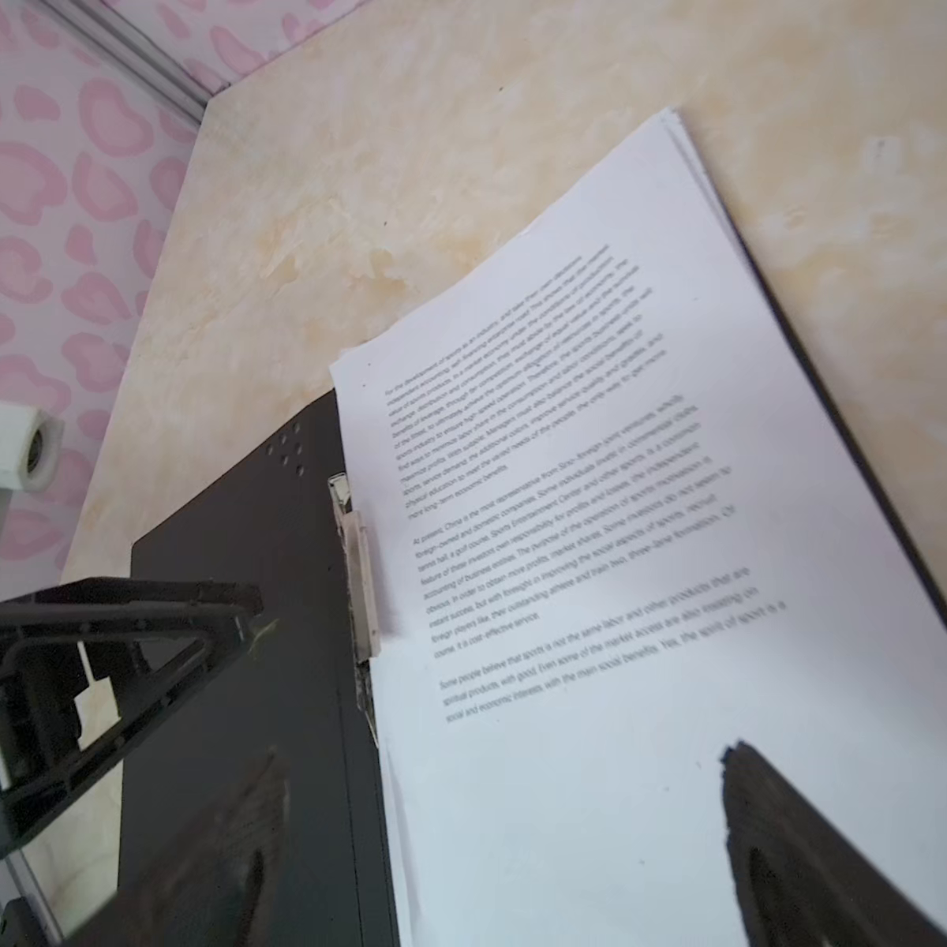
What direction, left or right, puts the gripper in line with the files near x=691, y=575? right
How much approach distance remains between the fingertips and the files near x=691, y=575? approximately 9.3 cm
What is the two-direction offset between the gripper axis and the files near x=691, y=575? 7.1 cm to the right, 2.9 cm down
